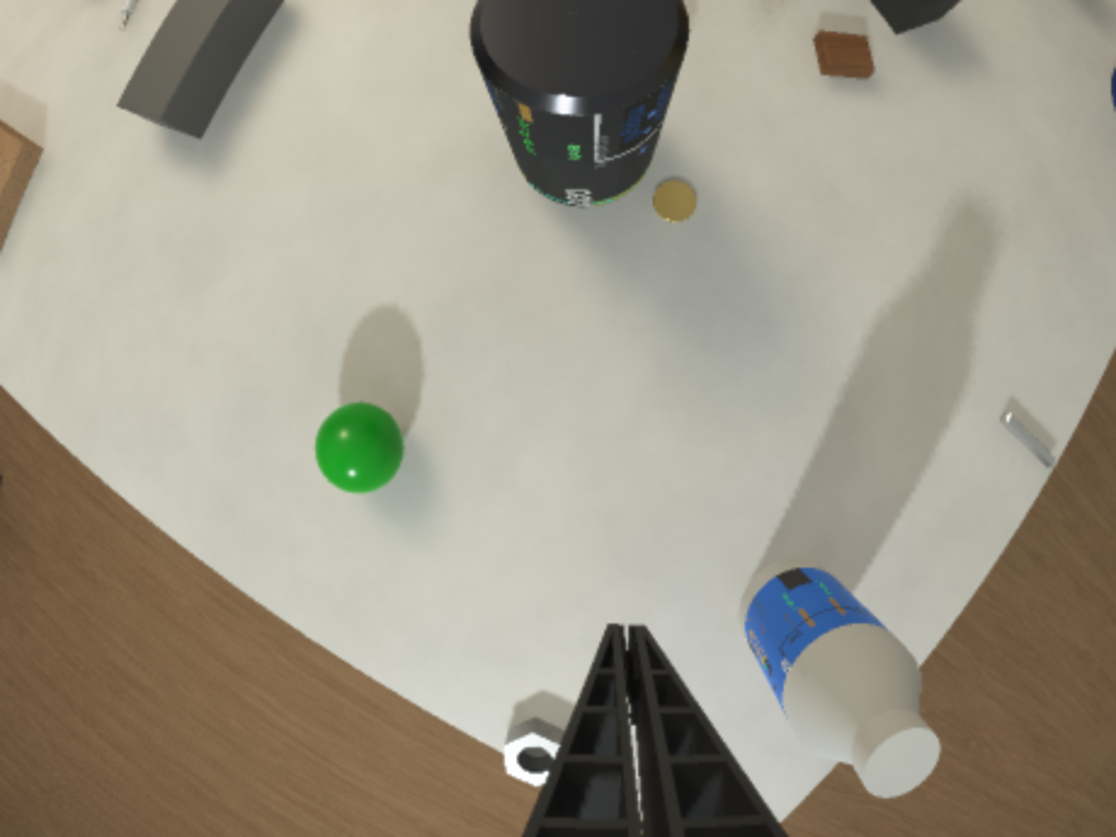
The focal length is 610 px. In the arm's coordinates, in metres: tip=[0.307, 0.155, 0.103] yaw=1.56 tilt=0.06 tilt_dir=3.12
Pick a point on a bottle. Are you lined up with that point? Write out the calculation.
Bottle: at (838, 675)
Where the gripper would land: (608, 499)
Offset right in the picture ≈ 0.083 m
Offset up in the picture ≈ -0.039 m
Picture right, in the arm's axes = (cos(yaw), sin(yaw)) = (cos(1.56), sin(1.56)) = (0.011, 1.000)
Picture up, in the arm's axes = (-sin(yaw), cos(yaw)) = (-1.000, 0.011)
Move = offset right × picture right + offset up × picture up = 0.083 × (0.011, 1.000) + (-0.039) × (-1.000, 0.011) = (0.040, 0.083) m
Target = tip + move = (0.307, 0.155) + (0.040, 0.083) = (0.347, 0.238) m
Length of the move = √(0.040² + 0.083²) = 0.092 m
Lined up (within 0.02 m)? 0.092 ≥ 0.02, so no
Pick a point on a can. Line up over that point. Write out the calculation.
Can: at (581, 66)
Where the gripper would land: (608, 499)
Offset right in the picture ≈ -0.017 m
Offset up in the picture ≈ 0.154 m
Picture right, in the arm's axes = (cos(yaw), sin(yaw)) = (cos(1.56), sin(1.56)) = (0.011, 1.000)
Picture up, in the arm's axes = (-sin(yaw), cos(yaw)) = (-1.000, 0.011)
Move = offset right × picture right + offset up × picture up = -0.017 × (0.011, 1.000) + 0.154 × (-1.000, 0.011) = (-0.154, -0.015) m
Target = tip + move = (0.307, 0.155) + (-0.154, -0.015) = (0.153, 0.140) m
Length of the move = √((-0.154)² + (-0.015)²) = 0.155 m
Lined up before the move (within 0.02 m)? 0.155 ≥ 0.02, so no
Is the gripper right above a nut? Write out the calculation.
Nut: at (525, 760)
Where the gripper would land: (608, 499)
Offset right in the picture ≈ -0.041 m
Offset up in the picture ≈ -0.152 m
Picture right, in the arm's axes = (cos(yaw), sin(yaw)) = (cos(1.56), sin(1.56)) = (0.011, 1.000)
Picture up, in the arm's axes = (-sin(yaw), cos(yaw)) = (-1.000, 0.011)
Move = offset right × picture right + offset up × picture up = -0.041 × (0.011, 1.000) + (-0.152) × (-1.000, 0.011) = (0.152, -0.043) m
Target = tip + move = (0.307, 0.155) + (0.152, -0.043) = (0.459, 0.112) m
Length of the move = √(0.152² + (-0.043)²) = 0.158 m
Lined up (within 0.02 m)? 0.158 ≥ 0.02, so no
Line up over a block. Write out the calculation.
Block: at (843, 54)
Where the gripper would land: (608, 499)
Offset right in the picture ≈ 0.110 m
Offset up in the picture ≈ 0.236 m
Picture right, in the arm's axes = (cos(yaw), sin(yaw)) = (cos(1.56), sin(1.56)) = (0.011, 1.000)
Picture up, in the arm's axes = (-sin(yaw), cos(yaw)) = (-1.000, 0.011)
Move = offset right × picture right + offset up × picture up = 0.110 × (0.011, 1.000) + 0.236 × (-1.000, 0.011) = (-0.235, 0.113) m
Target = tip + move = (0.307, 0.155) + (-0.235, 0.113) = (0.072, 0.268) m
Length of the move = √((-0.235)² + 0.113²) = 0.261 m
Lined up before the move (within 0.02 m)? 0.261 ≥ 0.02, so no
